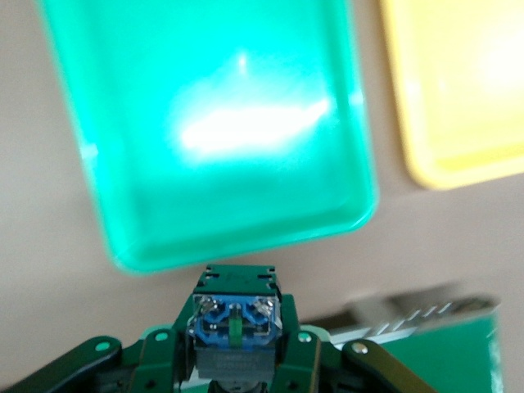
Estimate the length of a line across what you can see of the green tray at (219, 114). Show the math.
Physical size ≈ 25.7 cm
Edge pixels: (77, 138), (363, 98)
Size in the image = sqrt((363 - 77)^2 + (138 - 98)^2) = 289 px
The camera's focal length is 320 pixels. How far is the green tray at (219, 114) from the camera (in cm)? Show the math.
Distance from the camera = focal length * physical size / size in the image = 320 * 25.7 / 289 = 28.5 cm
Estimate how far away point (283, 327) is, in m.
0.125
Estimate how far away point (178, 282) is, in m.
0.324
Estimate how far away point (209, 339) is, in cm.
11.8
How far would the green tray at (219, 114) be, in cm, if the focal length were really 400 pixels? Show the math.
Distance from the camera = focal length * physical size / size in the image = 400 * 25.7 / 289 = 35.6 cm
